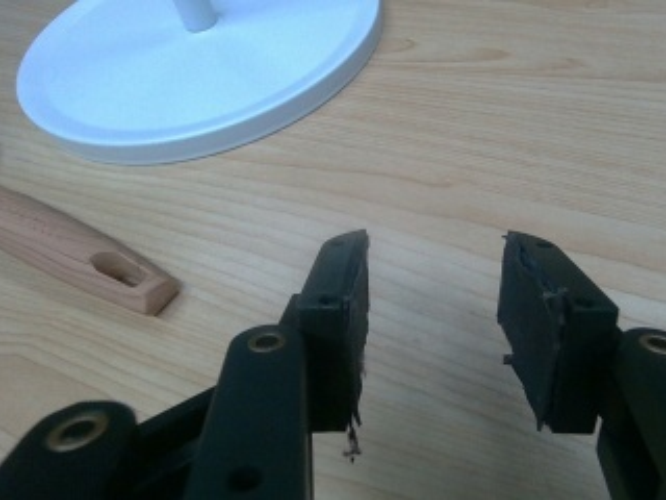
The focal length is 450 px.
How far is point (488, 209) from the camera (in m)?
0.18
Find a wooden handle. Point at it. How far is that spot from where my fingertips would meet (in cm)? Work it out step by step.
Where the fingertips would meet: pixel (426, 276), depth ≈ 11.2 cm
Wooden handle: pixel (36, 234), depth ≈ 17.1 cm
Forward = object depth − fingertip depth = 17.1 − 11.2 = 5.9 cm
Right of the fingertips ≈ -14.4 cm
Down from the fingertips ≈ -1.2 cm
Straight-line distance = √(forward² + right² + down²) = √(5.9² + (-14.4)² + (-1.2)²) = 15.6 cm
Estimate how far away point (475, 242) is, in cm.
17.0
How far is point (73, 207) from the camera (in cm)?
20.3
